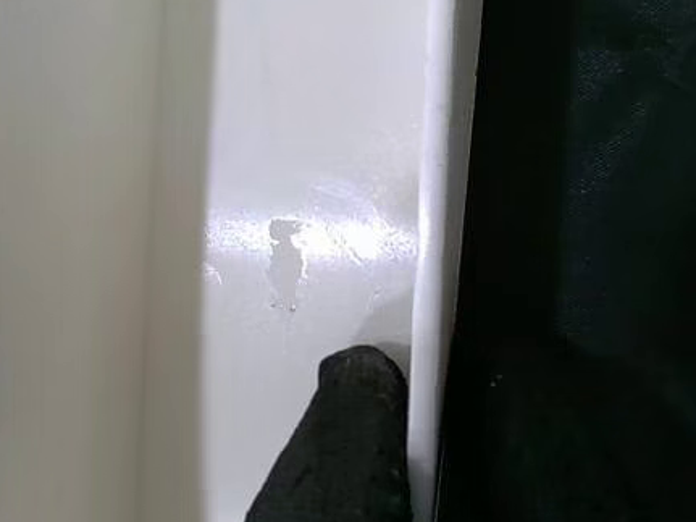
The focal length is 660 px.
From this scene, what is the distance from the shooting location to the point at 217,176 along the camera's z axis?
13.5 centimetres

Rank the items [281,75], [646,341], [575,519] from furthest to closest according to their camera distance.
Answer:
[281,75] → [646,341] → [575,519]

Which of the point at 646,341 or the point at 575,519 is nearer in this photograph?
the point at 575,519

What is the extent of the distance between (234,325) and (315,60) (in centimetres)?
5.4

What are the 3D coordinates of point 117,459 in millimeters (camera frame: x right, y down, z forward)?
(-48, 41, 136)

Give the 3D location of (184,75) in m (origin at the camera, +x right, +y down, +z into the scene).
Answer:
(-0.034, -0.039, 0.143)

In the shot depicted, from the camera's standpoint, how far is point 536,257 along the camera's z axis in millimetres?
107

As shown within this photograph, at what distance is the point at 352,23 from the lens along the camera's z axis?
0.425 feet

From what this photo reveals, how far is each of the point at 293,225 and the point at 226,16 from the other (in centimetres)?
4.8

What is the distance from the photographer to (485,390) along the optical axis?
74 mm

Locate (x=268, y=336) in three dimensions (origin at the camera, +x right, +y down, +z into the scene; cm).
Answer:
(-1.6, 1.5, 12.9)

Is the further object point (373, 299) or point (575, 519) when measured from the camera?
point (373, 299)

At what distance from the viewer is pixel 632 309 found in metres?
0.099

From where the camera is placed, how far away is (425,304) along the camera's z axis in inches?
2.97

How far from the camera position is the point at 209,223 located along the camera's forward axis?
0.135 metres

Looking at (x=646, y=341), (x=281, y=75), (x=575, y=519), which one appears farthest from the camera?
(x=281, y=75)

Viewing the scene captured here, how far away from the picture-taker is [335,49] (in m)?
0.130

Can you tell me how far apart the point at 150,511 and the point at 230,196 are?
0.072 m

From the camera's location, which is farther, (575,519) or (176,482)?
(176,482)

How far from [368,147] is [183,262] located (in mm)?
45

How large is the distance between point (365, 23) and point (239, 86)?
0.094 ft

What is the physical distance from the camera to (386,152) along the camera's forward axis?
122 mm
